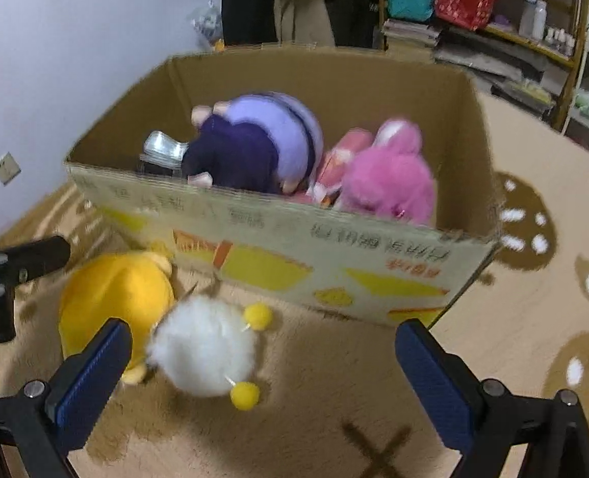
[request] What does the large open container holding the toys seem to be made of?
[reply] It seems to be made of cardboard.
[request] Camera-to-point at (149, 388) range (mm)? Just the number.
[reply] 177
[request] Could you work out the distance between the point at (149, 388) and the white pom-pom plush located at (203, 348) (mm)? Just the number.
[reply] 69
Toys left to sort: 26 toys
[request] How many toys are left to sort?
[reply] There are 26 toys left to sort.
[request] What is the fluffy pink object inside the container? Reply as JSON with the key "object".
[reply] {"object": "plush toy"}
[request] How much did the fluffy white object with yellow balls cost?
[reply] Can't tell from the photo.
